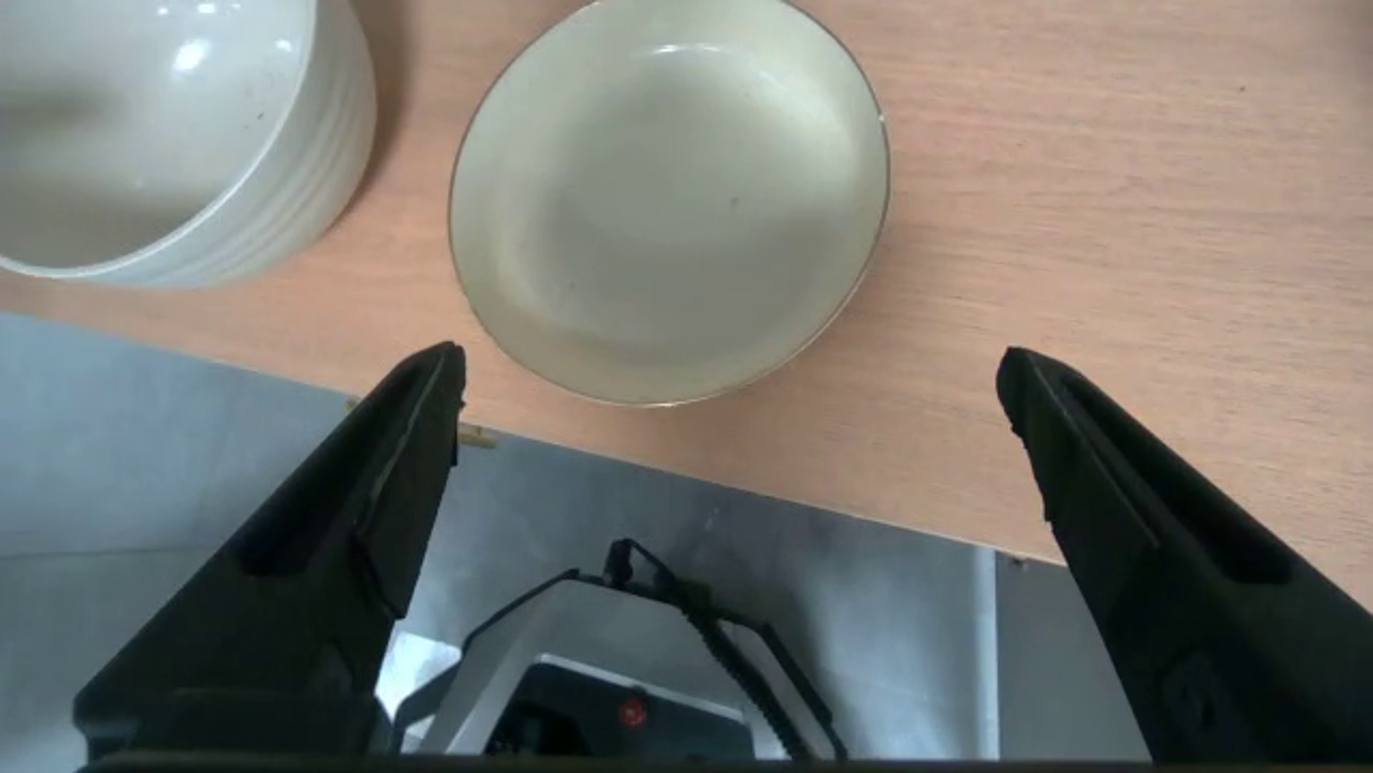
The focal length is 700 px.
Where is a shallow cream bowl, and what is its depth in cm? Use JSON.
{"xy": [670, 198], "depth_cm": 26.3}
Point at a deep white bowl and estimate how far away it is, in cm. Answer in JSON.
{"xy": [172, 129], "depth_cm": 29.6}
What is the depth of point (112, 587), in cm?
63.1
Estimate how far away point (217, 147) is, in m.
0.300
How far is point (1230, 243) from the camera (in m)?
0.219
